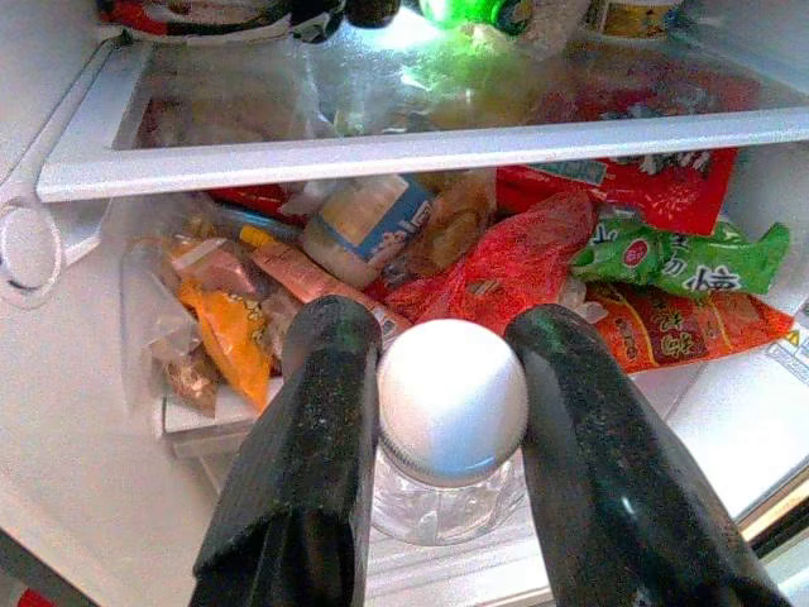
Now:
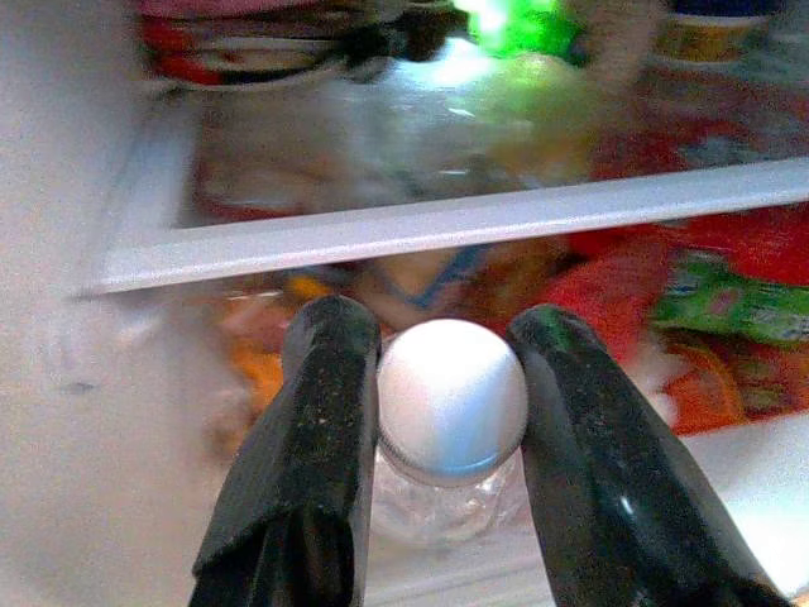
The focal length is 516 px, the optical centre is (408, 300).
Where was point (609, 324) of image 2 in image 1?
[535, 273]
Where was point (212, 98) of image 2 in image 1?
[163, 50]
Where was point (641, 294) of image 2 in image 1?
[564, 243]
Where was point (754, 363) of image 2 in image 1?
[664, 313]
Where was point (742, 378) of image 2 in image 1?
[654, 327]
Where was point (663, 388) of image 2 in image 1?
hidden
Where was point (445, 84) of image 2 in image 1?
[390, 47]
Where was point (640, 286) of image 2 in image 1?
[562, 236]
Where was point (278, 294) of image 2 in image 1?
[228, 241]
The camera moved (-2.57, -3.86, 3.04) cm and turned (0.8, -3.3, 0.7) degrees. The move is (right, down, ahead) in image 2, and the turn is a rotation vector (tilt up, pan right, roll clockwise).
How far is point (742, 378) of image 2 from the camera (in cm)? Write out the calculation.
Match in image 1: (654, 327)
Lens distortion: small
Without the rotation = (654, 327) rotated by (-0.8, 3.3, -0.7) degrees = (692, 332)
Disparity in x = 692 - 742 = -50 px
Pixels from centre = 692 - 408 = 284 px
Depth = (focal length · move right - pixels from centre · move ahead) / disparity = (516 · (-2.57) - 284 · 3.04) / (-50) = (-1326.12 - 863.36) / (-50) = -2189.48 / (-50) = 43.8 cm
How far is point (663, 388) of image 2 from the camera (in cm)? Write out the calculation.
Match in image 1: hidden, so can't triangulate
Depth by eye ≈ 41.6 cm
